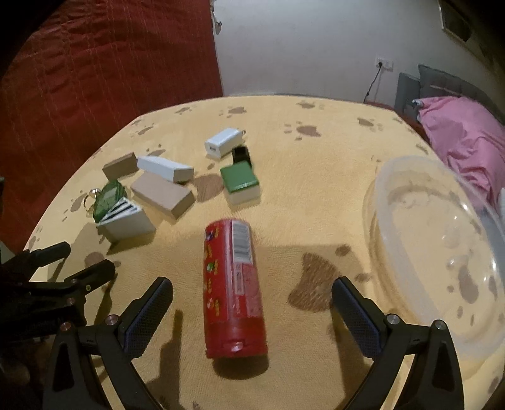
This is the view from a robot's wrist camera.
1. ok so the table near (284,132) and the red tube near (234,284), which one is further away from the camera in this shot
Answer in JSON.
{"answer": "table"}
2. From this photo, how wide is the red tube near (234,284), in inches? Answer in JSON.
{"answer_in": 1.3}
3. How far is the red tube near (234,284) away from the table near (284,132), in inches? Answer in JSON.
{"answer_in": 9.5}
